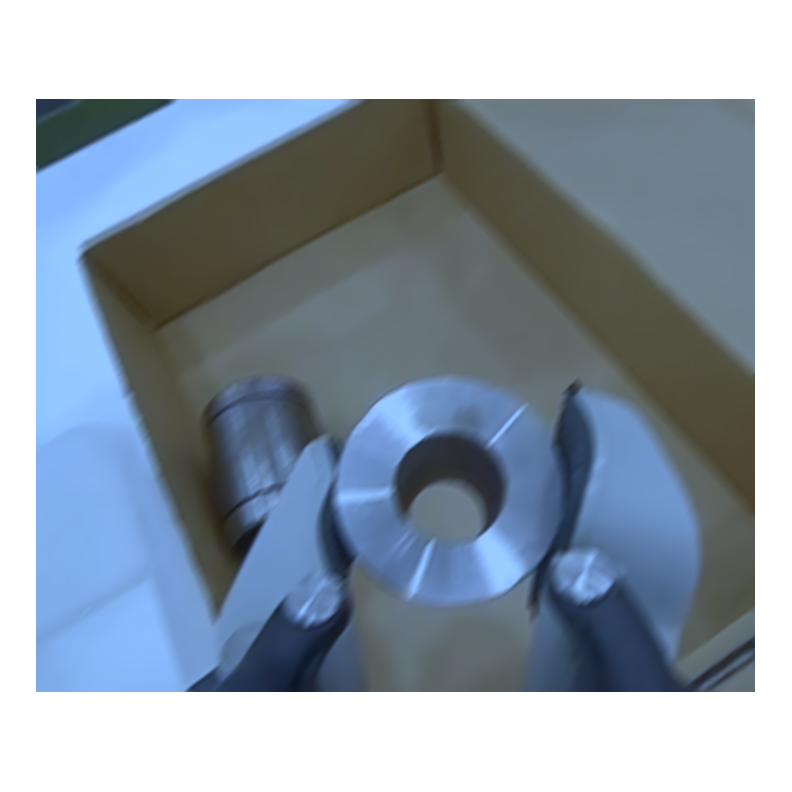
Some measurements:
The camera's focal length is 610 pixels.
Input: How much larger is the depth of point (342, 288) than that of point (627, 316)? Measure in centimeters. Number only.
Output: 9.6
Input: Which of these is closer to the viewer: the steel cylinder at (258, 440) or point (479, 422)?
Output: point (479, 422)
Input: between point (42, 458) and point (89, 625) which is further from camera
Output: point (89, 625)
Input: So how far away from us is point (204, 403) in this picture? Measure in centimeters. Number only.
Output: 34.9
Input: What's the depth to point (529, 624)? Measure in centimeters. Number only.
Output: 24.7
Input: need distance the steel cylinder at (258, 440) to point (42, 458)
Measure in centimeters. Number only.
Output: 7.8
